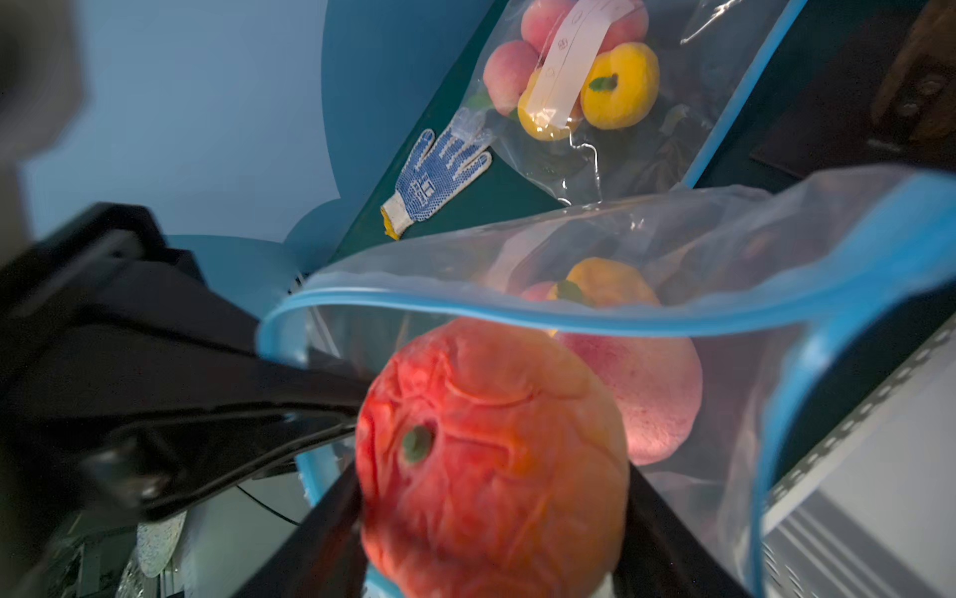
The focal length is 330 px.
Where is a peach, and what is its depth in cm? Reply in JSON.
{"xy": [491, 413], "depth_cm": 6.9}
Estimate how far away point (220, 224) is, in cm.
56.0
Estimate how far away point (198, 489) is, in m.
0.102
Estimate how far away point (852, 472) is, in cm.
22.4
